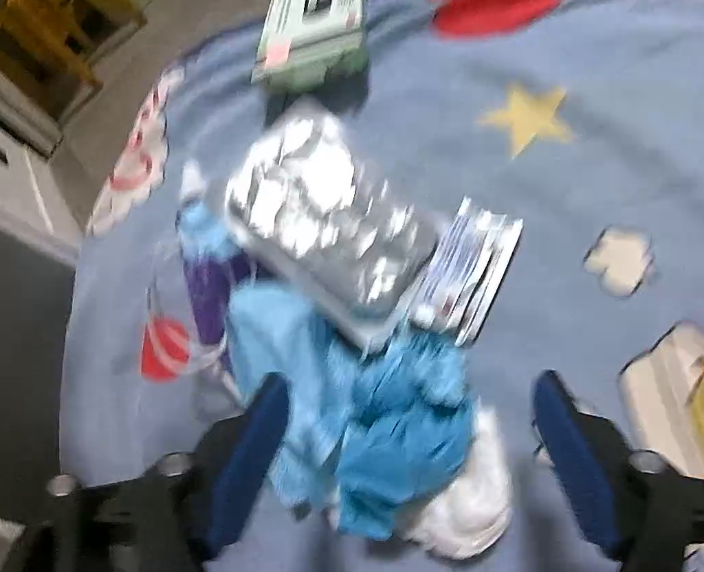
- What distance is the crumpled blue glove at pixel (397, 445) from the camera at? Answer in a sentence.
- Judging by eye, the crumpled blue glove at pixel (397, 445) is 12.9cm from the camera.
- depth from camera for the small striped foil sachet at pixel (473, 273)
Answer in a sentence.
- Measured from the camera, the small striped foil sachet at pixel (473, 273) is 17.8cm away.
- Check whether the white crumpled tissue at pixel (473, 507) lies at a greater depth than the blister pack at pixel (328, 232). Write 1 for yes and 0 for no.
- 0
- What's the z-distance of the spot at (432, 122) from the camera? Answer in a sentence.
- The picture puts the spot at (432, 122) at a depth of 21.2cm.
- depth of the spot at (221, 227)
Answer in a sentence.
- The picture puts the spot at (221, 227) at a depth of 18.2cm.
